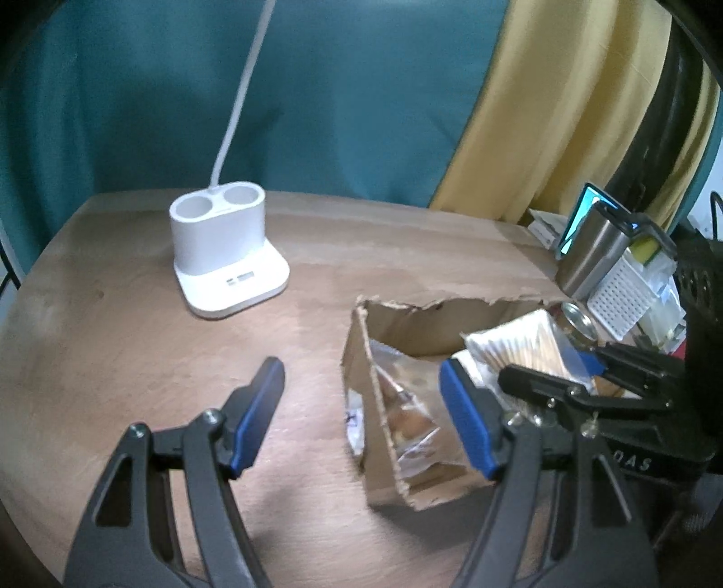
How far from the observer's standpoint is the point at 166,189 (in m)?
0.328

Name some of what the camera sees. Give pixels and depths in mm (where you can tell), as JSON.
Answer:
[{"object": "white perforated basket", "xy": [623, 298]}, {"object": "box", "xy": [393, 407], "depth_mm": 146}, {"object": "steel tumbler", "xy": [592, 253], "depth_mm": 309}, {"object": "swab bag", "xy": [519, 343], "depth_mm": 147}]

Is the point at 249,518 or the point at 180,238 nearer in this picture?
the point at 249,518

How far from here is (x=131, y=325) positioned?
178mm

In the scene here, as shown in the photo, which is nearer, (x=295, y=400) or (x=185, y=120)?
(x=295, y=400)

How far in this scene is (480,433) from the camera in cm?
7.1

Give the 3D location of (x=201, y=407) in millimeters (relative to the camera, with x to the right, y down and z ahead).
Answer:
(-110, 80, 157)

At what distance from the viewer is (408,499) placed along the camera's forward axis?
93mm

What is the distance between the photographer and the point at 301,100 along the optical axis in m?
0.280

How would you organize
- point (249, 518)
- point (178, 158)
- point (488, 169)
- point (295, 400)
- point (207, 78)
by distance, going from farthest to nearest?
point (488, 169), point (178, 158), point (207, 78), point (295, 400), point (249, 518)

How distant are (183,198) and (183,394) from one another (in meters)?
0.163

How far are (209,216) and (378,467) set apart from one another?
211 mm

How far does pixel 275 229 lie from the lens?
1.036 feet

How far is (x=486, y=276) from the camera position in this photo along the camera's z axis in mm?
350

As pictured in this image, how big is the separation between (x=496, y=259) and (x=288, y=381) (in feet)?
1.151

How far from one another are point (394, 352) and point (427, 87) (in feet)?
1.102

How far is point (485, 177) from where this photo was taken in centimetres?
40.9

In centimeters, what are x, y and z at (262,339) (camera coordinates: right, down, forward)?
(-7.8, 3.8, 21.1)
